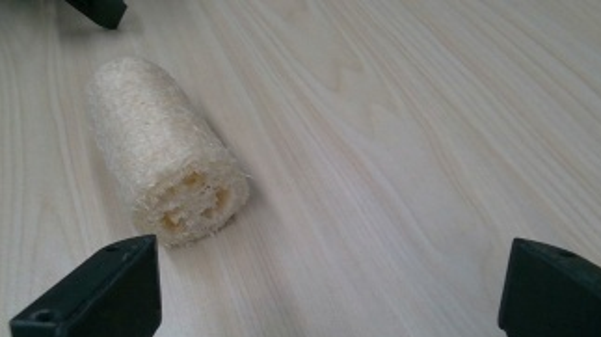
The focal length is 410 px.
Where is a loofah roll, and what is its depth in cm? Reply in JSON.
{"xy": [170, 162], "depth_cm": 14.6}
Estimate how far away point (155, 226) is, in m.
0.163
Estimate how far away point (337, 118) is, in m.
0.224
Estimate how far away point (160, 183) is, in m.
0.147
